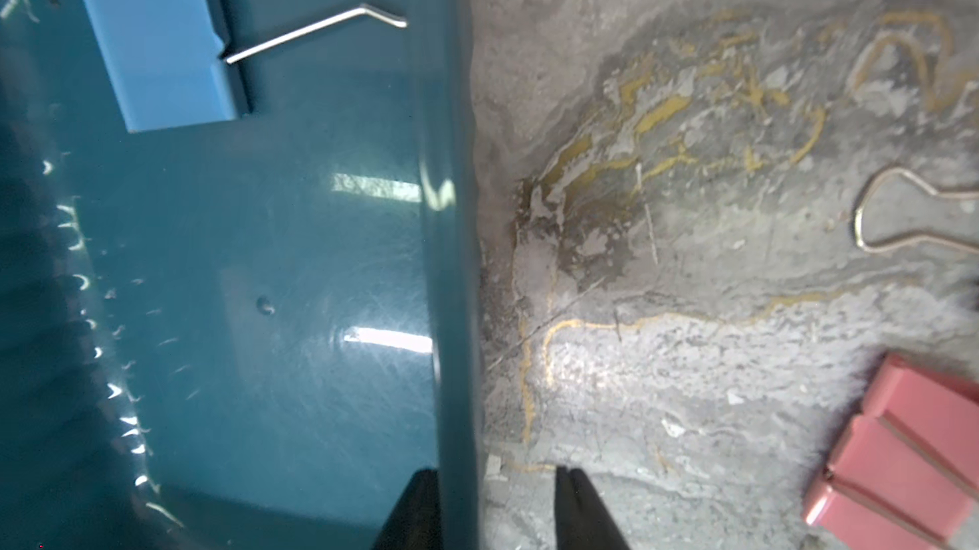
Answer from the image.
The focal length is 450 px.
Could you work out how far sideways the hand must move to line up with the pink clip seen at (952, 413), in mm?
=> 106 mm to the right
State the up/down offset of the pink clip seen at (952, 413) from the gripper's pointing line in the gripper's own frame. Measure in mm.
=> 6 mm up
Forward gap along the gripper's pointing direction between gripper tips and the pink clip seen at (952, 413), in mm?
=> 16 mm
